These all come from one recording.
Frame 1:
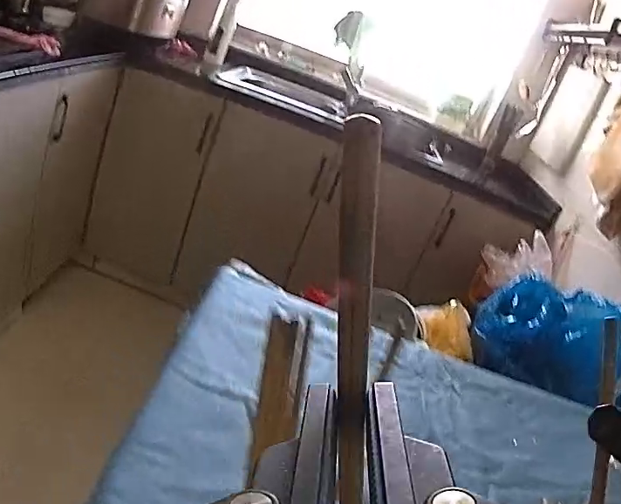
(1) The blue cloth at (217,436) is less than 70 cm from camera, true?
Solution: Yes.
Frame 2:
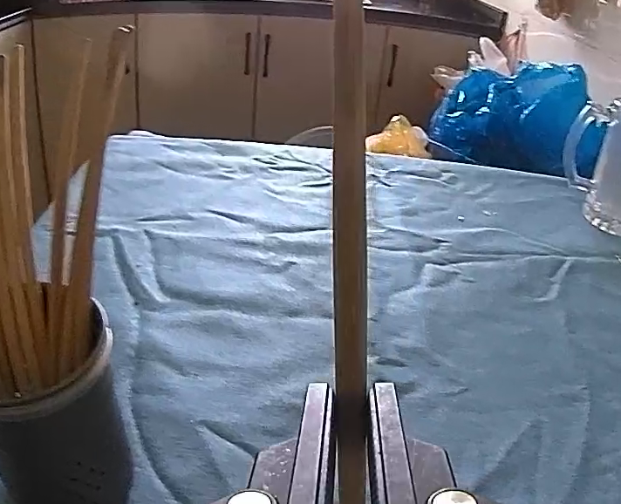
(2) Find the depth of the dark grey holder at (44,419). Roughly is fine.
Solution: 19 cm.
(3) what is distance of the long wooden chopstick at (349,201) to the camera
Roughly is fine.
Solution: 10 cm.
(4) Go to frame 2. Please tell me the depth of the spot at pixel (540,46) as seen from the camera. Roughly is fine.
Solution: 118 cm.
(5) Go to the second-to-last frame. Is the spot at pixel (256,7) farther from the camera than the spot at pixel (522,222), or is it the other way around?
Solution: The spot at pixel (256,7).
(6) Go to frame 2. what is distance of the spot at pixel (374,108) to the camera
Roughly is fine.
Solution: 157 cm.
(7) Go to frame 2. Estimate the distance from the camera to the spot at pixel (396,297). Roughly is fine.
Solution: 42 cm.
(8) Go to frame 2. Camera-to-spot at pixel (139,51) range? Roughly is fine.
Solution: 147 cm.
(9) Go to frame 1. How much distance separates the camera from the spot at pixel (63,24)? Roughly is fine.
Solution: 148 cm.
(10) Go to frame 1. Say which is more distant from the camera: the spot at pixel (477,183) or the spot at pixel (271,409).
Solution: The spot at pixel (477,183).
